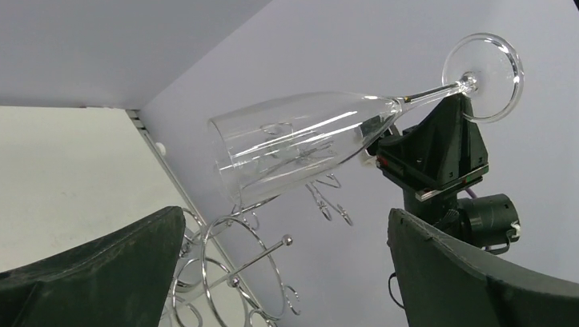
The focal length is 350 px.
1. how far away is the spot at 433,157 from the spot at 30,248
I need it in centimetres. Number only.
51.8
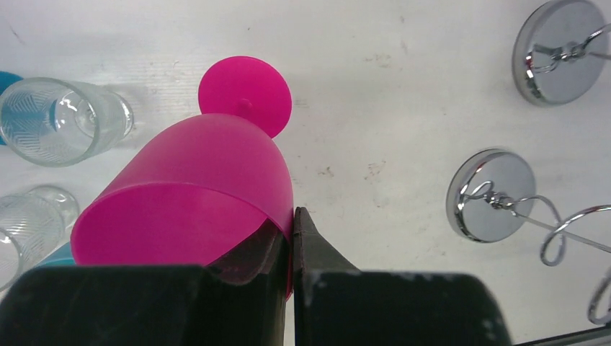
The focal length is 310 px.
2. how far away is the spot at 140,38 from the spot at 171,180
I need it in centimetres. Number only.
30.5
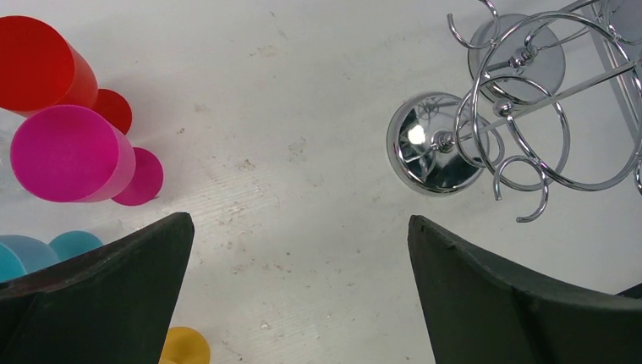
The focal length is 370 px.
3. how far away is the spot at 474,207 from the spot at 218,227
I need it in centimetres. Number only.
35.6
